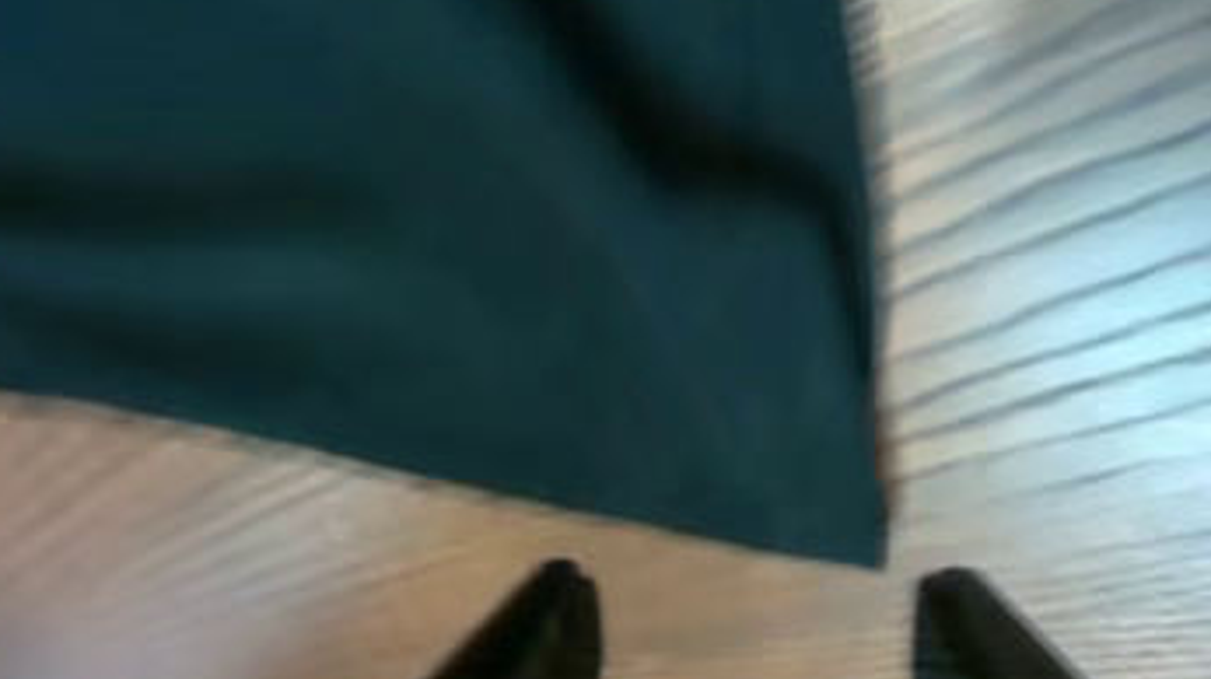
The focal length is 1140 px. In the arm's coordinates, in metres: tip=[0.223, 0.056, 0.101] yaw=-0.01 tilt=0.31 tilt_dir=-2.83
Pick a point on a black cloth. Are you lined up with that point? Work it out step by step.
Black cloth: at (246, 50)
Spot straight below the gripper: (955, 100)
Error right in the image ≈ -0.144 m
Error up in the image ≈ -0.009 m (measured in the arm's xy plane; from this camera angle, the point appears above the landing spot)
Image right, in the arm's axes = (cos(yaw), sin(yaw)) = (cos(-0.01), sin(-0.01)) = (1.000, -0.010)
Image up, in the arm's axes = (-sin(yaw), cos(yaw)) = (0.010, 1.000)
Move = error right × image right + error up × image up = -0.144 × (1.000, -0.010) + (-0.009) × (0.010, 1.000) = (-0.144, -0.008) m
Target = tip + move = (0.223, 0.056) + (-0.144, -0.008) = (0.079, 0.048) m
Length of the move = √((-0.144)² + (-0.008)²) = 0.144 m
Lined up (within 0.02 m)? 0.144 ≥ 0.02, so no
